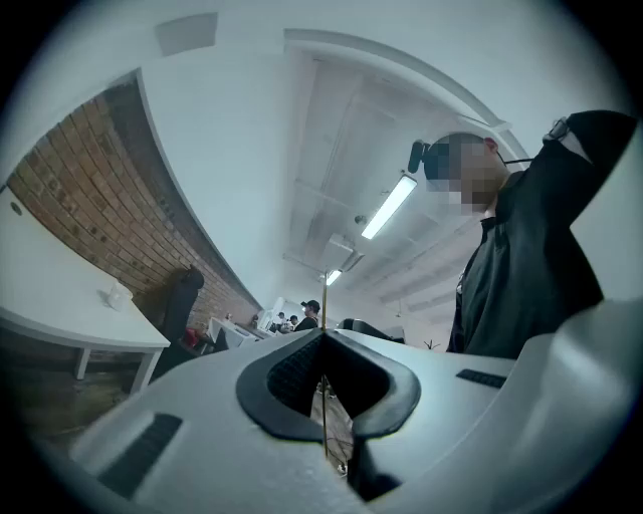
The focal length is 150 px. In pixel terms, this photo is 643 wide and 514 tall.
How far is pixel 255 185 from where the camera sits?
4.476 feet

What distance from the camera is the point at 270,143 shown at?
1.197 m

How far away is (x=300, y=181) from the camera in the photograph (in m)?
2.294

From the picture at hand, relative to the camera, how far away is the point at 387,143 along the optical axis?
1479 mm

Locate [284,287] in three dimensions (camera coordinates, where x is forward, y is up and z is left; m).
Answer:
(5.405, -1.195, 1.309)

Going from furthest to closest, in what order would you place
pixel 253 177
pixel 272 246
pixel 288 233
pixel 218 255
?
pixel 288 233
pixel 272 246
pixel 218 255
pixel 253 177

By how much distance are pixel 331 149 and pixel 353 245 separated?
5.622 feet

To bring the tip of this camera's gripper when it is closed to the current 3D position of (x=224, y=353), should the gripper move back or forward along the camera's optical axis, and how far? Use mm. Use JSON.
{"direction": "back", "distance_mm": 46}

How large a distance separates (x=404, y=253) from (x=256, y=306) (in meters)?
4.245

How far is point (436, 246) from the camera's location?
2.523 m

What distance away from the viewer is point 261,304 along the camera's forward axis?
4.085 m

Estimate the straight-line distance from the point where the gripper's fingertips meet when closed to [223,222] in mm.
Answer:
1408

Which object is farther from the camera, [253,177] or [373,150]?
[373,150]

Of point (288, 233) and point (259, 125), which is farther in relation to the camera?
point (288, 233)

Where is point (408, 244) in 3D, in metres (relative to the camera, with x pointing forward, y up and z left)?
(2.741, 0.211, -1.730)

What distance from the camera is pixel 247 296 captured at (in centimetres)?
310.4

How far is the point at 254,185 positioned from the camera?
135.6 cm

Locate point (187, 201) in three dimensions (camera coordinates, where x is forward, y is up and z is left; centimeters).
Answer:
(73.6, 33.7, 82.9)

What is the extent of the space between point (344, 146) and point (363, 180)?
1.771 ft

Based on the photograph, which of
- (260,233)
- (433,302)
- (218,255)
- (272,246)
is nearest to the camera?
(218,255)

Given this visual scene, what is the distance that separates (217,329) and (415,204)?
343.1 centimetres

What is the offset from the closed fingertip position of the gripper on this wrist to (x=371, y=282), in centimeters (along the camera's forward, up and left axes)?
(434.5, -78.8, -153.7)

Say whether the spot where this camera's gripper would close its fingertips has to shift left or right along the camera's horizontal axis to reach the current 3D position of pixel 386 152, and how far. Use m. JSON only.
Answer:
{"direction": "right", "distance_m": 0.800}

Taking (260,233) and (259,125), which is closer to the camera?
(259,125)

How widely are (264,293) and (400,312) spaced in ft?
15.856

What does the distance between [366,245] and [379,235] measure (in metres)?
0.434

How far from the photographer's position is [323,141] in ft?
5.445
